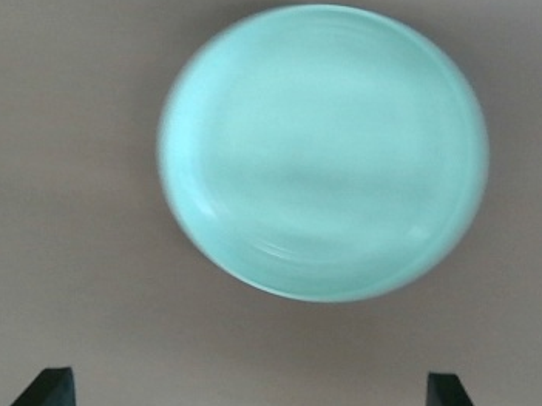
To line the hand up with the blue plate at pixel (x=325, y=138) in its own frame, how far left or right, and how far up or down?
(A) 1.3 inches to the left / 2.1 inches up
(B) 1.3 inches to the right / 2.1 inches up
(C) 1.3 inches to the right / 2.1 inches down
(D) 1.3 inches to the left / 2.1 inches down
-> (B)
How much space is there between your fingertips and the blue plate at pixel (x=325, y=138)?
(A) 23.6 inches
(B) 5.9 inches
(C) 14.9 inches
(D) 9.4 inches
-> (D)
